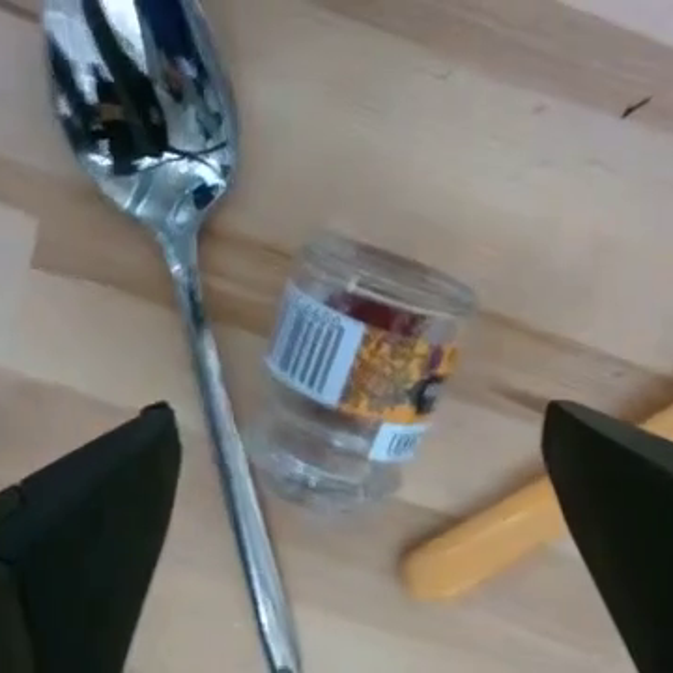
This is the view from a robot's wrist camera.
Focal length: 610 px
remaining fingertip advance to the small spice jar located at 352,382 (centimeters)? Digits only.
1.5
